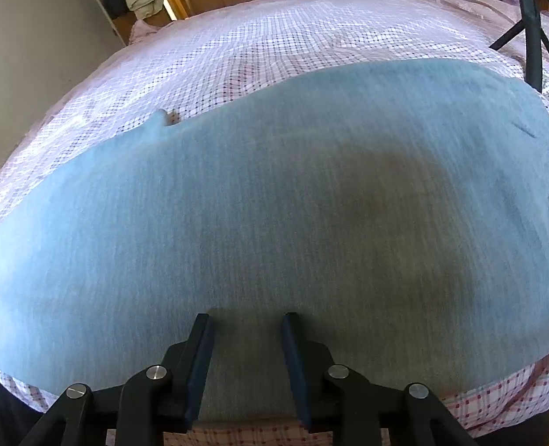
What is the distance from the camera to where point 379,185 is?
0.113 m

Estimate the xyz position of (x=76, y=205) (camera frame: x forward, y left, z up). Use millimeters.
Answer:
(160, 143, 17)

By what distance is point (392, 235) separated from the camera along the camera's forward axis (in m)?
0.103

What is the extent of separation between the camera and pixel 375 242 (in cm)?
10.3

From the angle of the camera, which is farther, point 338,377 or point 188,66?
point 188,66

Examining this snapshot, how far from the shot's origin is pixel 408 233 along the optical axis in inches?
4.00

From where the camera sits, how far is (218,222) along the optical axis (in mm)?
124

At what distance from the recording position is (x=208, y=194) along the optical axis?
0.436ft

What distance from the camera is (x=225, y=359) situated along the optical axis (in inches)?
3.80

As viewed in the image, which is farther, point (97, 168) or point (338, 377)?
point (97, 168)

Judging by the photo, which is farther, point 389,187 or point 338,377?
point 389,187

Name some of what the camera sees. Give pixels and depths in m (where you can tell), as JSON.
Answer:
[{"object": "pink checked sheet", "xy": [292, 37], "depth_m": 0.280}, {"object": "black tripod", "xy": [529, 32]}]

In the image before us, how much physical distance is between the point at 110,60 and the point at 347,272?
132.7 cm

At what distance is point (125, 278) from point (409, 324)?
0.437 feet

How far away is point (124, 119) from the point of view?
9.67 inches

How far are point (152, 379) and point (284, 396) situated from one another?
50 mm

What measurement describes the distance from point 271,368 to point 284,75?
20.7 centimetres

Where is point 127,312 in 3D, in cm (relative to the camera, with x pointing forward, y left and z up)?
(11.5, 7.2, -4.3)
